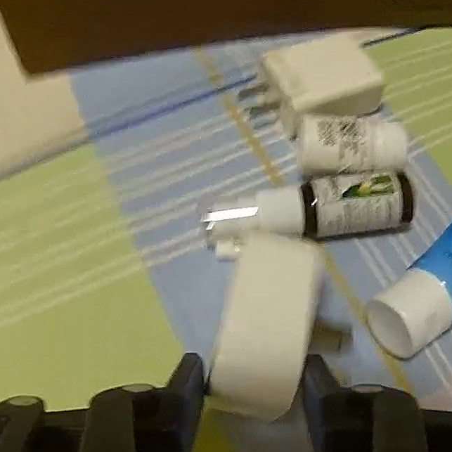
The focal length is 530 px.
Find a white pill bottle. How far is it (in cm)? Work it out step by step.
Pixel: (353, 143)
Edges: (294, 145), (408, 145)
Apparent size = 408 - 294 = 114 px
Actual size: about 5.0 cm
Distance = focal length * actual size / apparent size = 530 * 5.0 / 114 = 23.2 cm
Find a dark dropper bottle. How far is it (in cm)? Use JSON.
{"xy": [339, 208], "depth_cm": 20.8}
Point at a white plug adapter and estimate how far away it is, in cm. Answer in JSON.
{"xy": [269, 318], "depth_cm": 14.9}
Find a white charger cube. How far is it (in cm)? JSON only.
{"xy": [325, 83], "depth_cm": 23.4}
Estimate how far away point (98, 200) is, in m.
0.23
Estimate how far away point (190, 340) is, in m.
0.20
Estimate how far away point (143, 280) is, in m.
0.21
